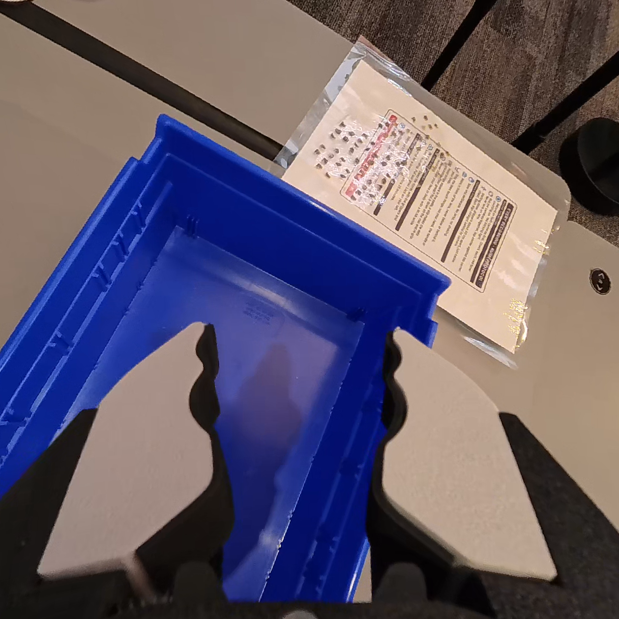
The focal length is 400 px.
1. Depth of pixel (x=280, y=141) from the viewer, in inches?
About 15.6in from the camera.
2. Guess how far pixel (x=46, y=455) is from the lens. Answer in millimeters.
Roughly 73mm.
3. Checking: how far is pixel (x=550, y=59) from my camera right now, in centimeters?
The depth is 180.4cm.
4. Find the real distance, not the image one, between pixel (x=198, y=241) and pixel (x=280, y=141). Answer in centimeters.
I'd say 13.2cm.
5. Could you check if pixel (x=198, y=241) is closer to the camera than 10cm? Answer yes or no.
no
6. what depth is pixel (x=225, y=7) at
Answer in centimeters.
42.1cm, roughly.
